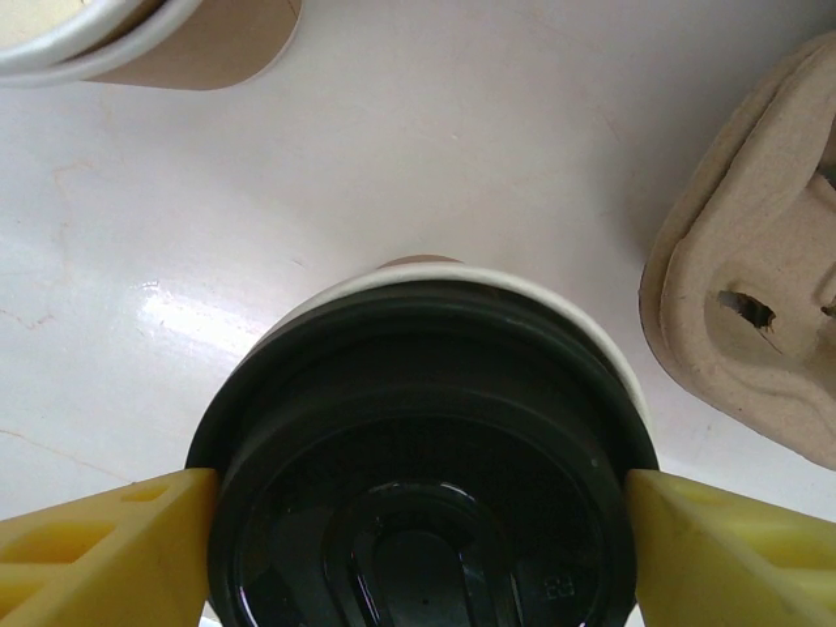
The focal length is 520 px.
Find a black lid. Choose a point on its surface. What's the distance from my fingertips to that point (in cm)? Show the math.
Where the fingertips would meet: pixel (422, 497), depth ≈ 9.4 cm
Black lid: pixel (425, 447), depth ≈ 7.7 cm
Ahead = object depth - fingertip depth = 7.7 - 9.4 = -1.7 cm
Right of the fingertips ≈ 0.0 cm
Down from the fingertips ≈ -1.4 cm
Straight-line distance = √(ahead² + right² + down²) = √((-1.7)² + 0.0² + (-1.4)²) = 2.2 cm
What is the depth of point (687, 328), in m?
0.126
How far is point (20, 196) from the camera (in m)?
0.177
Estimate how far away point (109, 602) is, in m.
0.062
